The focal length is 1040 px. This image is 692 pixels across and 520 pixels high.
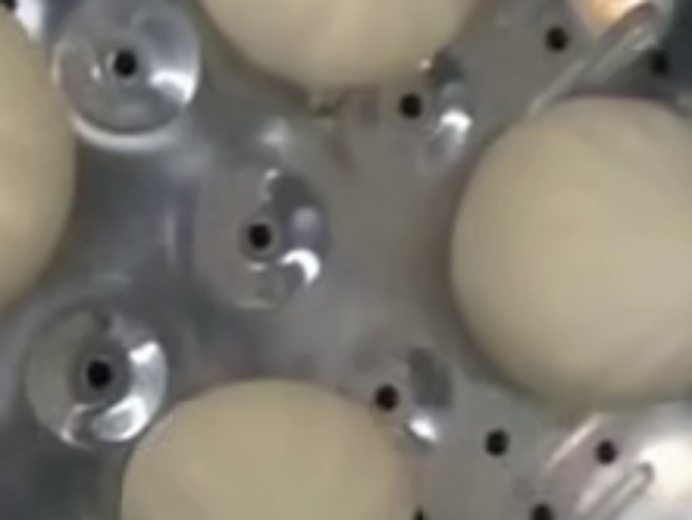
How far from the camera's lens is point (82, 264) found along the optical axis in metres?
0.233

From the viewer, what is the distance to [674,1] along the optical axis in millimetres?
276

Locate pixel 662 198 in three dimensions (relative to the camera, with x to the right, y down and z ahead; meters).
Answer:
(0.064, -0.012, 0.224)

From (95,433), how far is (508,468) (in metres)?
0.104

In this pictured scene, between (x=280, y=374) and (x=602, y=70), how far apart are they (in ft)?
0.373

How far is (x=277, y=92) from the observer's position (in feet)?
0.829

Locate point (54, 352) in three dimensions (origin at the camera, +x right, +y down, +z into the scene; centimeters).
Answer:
(-6.6, 2.1, 22.8)

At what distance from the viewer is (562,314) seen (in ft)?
0.737

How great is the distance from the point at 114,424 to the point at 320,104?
0.091 meters

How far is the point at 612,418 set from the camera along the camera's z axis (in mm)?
271

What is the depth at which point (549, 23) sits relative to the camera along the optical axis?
0.904ft

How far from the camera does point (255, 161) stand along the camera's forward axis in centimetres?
24.9

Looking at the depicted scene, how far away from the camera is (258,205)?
9.78 inches

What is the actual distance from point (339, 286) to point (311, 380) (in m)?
0.024

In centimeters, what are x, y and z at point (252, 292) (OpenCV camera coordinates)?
(-2.3, 0.8, 24.6)

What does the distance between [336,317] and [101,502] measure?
0.071 metres

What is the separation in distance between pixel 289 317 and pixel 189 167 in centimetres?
4.3

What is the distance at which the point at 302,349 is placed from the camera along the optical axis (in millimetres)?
248
